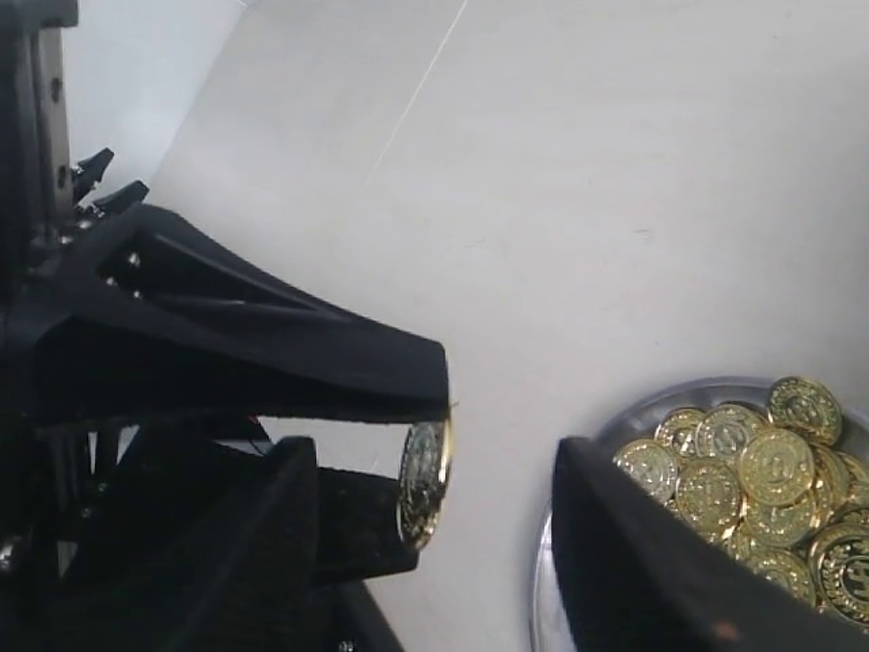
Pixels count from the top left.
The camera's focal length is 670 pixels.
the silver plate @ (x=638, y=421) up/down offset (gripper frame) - 122mm down
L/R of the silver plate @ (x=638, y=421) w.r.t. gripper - right
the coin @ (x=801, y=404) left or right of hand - right
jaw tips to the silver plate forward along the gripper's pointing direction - 226mm
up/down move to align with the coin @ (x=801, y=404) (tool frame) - 78mm down
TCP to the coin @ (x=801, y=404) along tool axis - 167mm
